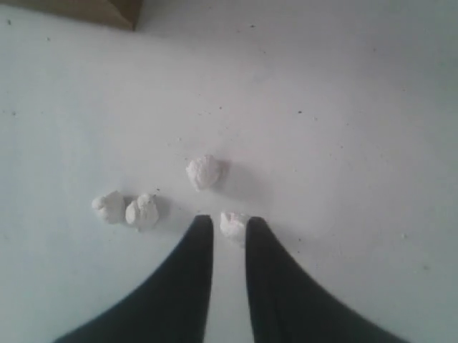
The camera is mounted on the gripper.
The brown paper bag at (119, 13) — how much sideways and how much up or down to line up? (in cm) Format: JSON Positive means right and up. -> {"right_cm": -6.0, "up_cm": 7.7}
Along the approach axis, how far is the brown paper bag at (119, 13) ahead of the jaws? (in cm) Format: JSON -> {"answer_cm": 11.9}
